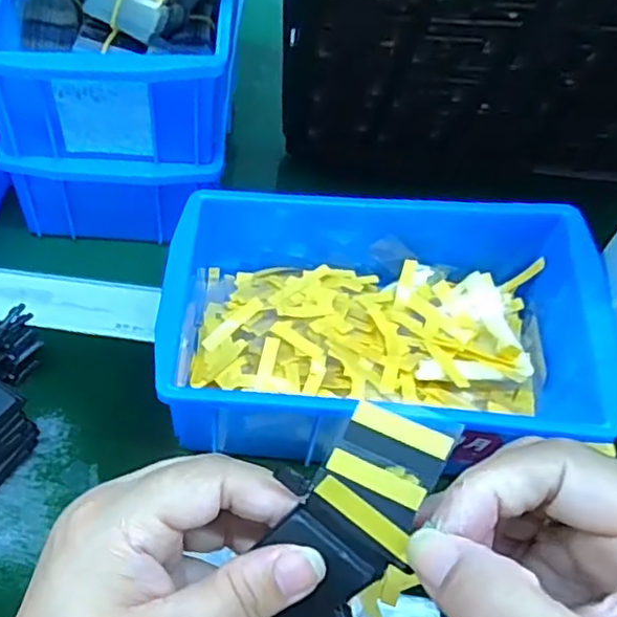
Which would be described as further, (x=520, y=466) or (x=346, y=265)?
(x=346, y=265)

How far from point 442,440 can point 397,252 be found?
0.680 ft

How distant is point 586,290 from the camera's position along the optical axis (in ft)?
1.136

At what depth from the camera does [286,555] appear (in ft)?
0.597

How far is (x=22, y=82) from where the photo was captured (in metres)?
0.345

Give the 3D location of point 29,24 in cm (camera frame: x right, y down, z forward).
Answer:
(-16.1, -15.8, 39.0)

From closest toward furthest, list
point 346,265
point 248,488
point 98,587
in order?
point 98,587 < point 248,488 < point 346,265

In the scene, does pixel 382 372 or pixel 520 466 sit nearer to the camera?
pixel 520 466

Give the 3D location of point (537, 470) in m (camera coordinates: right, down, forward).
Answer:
(0.057, 0.043, 0.178)

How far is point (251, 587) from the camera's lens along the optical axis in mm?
176

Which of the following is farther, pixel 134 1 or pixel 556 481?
pixel 134 1

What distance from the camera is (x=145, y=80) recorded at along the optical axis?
1.152 ft

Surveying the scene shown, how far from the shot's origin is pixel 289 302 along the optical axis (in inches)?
14.66

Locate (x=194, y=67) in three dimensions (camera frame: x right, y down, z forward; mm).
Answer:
(-60, -114, 350)

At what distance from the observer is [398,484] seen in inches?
7.97

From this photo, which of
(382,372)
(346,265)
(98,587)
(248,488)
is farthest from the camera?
(346,265)

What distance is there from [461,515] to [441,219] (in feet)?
0.785

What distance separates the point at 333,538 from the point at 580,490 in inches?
2.46

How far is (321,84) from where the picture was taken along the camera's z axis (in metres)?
0.424

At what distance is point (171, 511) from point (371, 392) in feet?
0.580

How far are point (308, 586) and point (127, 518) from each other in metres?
0.056

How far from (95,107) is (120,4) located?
0.050 meters

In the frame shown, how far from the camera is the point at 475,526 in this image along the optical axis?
177mm
